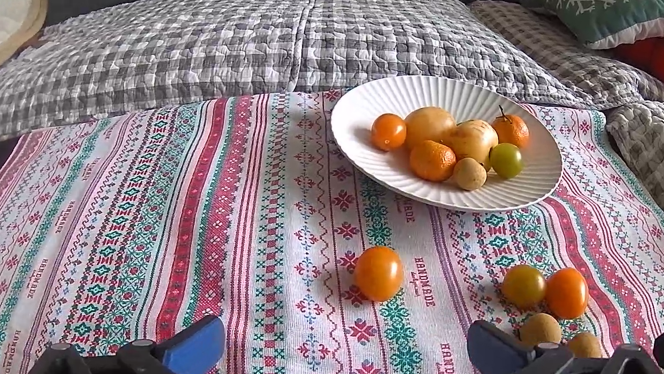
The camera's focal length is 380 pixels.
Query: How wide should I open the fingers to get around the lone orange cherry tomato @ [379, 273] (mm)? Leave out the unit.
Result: 32
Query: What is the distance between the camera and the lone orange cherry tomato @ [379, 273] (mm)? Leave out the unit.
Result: 237
